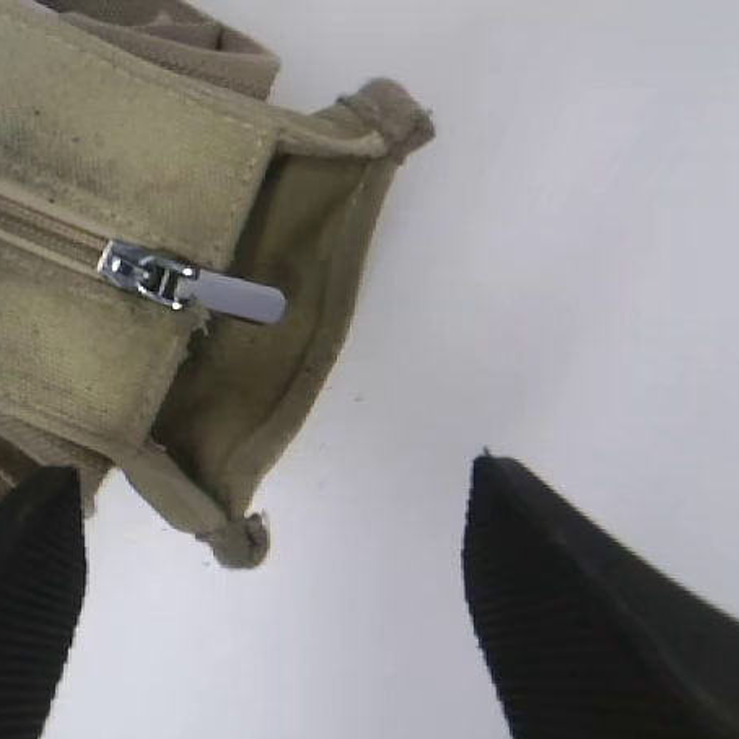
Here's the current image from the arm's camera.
Length of the slider? Report lengths in centimeters. Tell me briefly.
Answer:
It's about 4.4 cm long.
Estimate the distance from the camera to the slider. Report lengths in centimeters. Tell me briefly.
Answer:
Its depth is about 18.0 cm.
